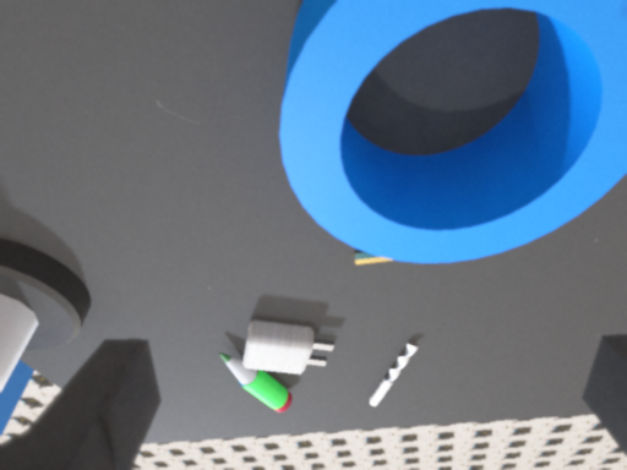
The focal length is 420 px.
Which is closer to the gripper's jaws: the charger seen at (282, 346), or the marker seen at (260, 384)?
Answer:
The nearer one: the charger.
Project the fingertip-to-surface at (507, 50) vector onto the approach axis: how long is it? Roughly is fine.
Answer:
Roughly 4 in.
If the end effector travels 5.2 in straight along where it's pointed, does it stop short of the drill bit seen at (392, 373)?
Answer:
yes
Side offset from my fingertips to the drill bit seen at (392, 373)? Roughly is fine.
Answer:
Roughly 2 in to the right.
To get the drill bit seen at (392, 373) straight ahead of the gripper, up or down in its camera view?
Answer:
Down.
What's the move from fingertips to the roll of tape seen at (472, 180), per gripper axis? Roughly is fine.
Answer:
2 in to the right, 0 in up and 4 in forward, relative to the hand.
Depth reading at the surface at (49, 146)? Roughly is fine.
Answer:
Close to 7 in.
